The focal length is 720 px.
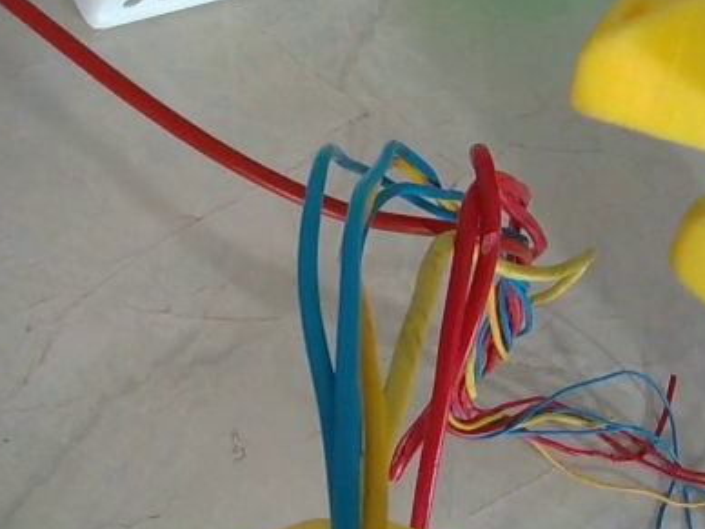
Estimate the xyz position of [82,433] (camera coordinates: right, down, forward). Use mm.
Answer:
(-96, 60, 251)

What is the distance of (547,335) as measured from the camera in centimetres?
35.3

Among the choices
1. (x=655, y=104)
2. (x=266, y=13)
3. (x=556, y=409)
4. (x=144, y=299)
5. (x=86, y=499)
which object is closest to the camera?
(x=655, y=104)

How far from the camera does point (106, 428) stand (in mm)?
254

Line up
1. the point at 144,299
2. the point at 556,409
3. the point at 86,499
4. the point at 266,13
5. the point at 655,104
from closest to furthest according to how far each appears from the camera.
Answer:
the point at 655,104 → the point at 86,499 → the point at 144,299 → the point at 266,13 → the point at 556,409

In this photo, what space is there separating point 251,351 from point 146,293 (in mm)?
47

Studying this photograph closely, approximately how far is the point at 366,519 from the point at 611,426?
32.1cm

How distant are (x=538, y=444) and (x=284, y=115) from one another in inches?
7.57

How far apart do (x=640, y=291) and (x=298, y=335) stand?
0.200 meters

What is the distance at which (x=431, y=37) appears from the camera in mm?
357

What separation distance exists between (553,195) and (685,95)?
0.745 feet

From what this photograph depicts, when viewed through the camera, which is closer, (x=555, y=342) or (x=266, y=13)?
(x=266, y=13)

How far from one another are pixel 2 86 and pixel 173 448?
0.487ft

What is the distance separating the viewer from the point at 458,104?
0.357m

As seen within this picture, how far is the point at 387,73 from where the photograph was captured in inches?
13.45

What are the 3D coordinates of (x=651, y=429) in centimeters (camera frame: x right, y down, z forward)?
(15.6, 8.6, 37.1)

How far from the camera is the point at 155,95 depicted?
0.288 meters

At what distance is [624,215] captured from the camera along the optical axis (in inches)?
15.47

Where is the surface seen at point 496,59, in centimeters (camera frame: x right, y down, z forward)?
(7.5, -10.6, 37.4)

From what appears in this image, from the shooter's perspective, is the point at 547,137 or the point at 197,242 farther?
the point at 547,137

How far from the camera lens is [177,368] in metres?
0.270

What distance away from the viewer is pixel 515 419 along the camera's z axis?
12.85 inches

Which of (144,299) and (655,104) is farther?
(144,299)
